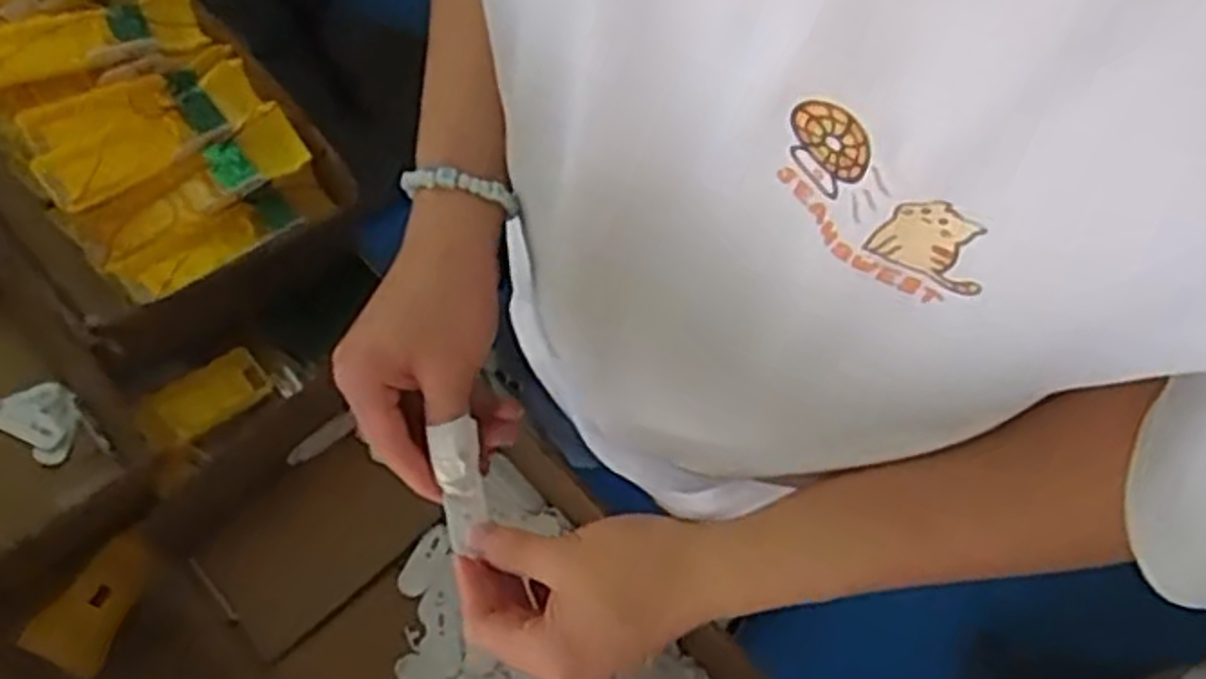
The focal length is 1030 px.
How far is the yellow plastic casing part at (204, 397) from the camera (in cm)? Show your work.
Edges: (143, 433), (261, 366)
Actual size ≈ 9.3 cm
Size in the image = sqrt((261 - 143)^2 + (433 - 366)^2) = 136 px
Depth = focal length * actual size / size in the image = 1030 * 9.3 / 136 = 70.4 cm
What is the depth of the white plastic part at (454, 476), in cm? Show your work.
Edges: (450, 421), (467, 554)
Actual size ≈ 6.4 cm
Size in the image = sqrt((467 - 450)^2 + (554 - 421)^2) = 134 px
Depth = focal length * actual size / size in the image = 1030 * 6.4 / 134 = 49.2 cm
